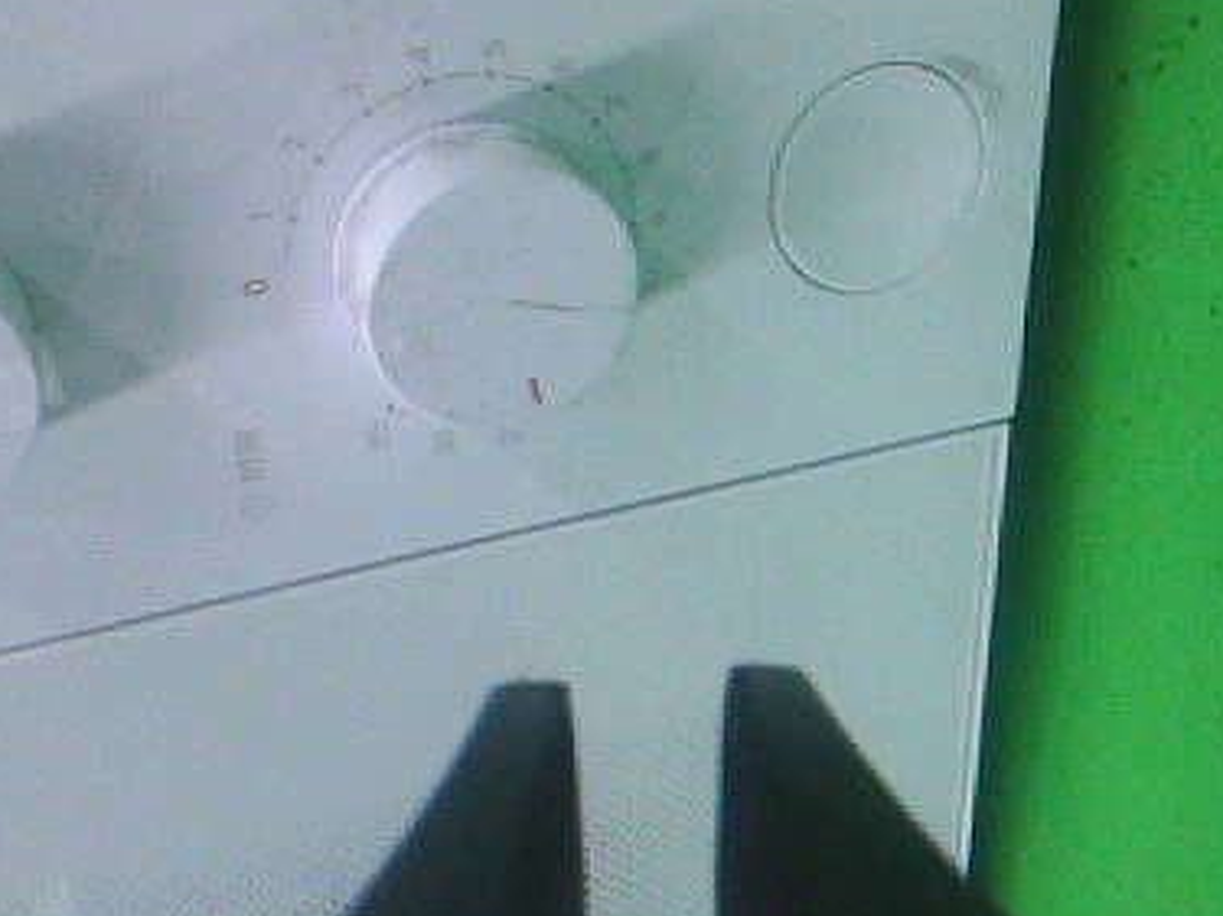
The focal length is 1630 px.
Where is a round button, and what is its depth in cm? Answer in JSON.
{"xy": [878, 174], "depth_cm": 23.5}
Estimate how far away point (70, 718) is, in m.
0.229
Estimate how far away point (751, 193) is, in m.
0.229
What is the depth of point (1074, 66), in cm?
26.0
